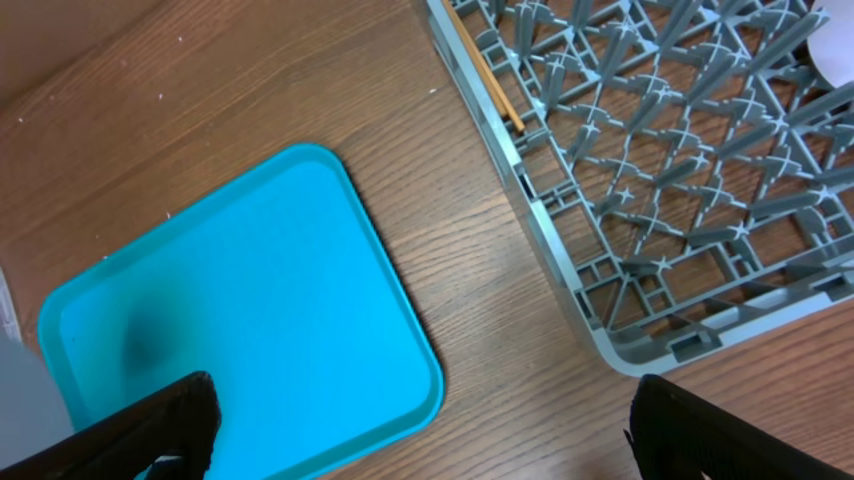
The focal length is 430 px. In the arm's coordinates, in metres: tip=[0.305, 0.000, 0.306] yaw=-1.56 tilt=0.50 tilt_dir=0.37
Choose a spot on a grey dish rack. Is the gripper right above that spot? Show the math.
Grey dish rack: at (677, 147)
Spot straight below the gripper: (488, 289)
Offset right in the image ~ 0.158 m
Offset up in the image ~ 0.124 m
Image right, in the arm's axes = (cos(yaw), sin(yaw)) = (cos(-1.56), sin(-1.56)) = (0.011, -1.000)
Image up, in the arm's axes = (-sin(yaw), cos(yaw)) = (1.000, 0.011)
Move = offset right * image right + offset up * image up = 0.158 * (0.011, -1.000) + 0.124 * (1.000, 0.011) = (0.126, -0.157) m
Goal = tip + move = (0.305, 0.000) + (0.126, -0.157) = (0.431, -0.157) m
Length of the move = sqrt(0.126**2 + (-0.157)**2) = 0.201 m
Lined up (within 0.02 m)? 0.201 >= 0.02, so no
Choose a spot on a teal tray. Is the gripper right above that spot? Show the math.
Teal tray: at (254, 295)
Spot straight below the gripper: (488, 289)
Offset right in the image ~ -0.243 m
Offset up in the image ~ -0.011 m
Image right, in the arm's axes = (cos(yaw), sin(yaw)) = (cos(-1.56), sin(-1.56)) = (0.011, -1.000)
Image up, in the arm's axes = (-sin(yaw), cos(yaw)) = (1.000, 0.011)
Move = offset right * image right + offset up * image up = -0.243 * (0.011, -1.000) + (-0.011) * (1.000, 0.011) = (-0.014, 0.243) m
Goal = tip + move = (0.305, 0.000) + (-0.014, 0.243) = (0.291, 0.243) m
Length of the move = sqrt((-0.014)**2 + 0.243**2) = 0.243 m
Lined up (within 0.02 m)? 0.243 >= 0.02, so no
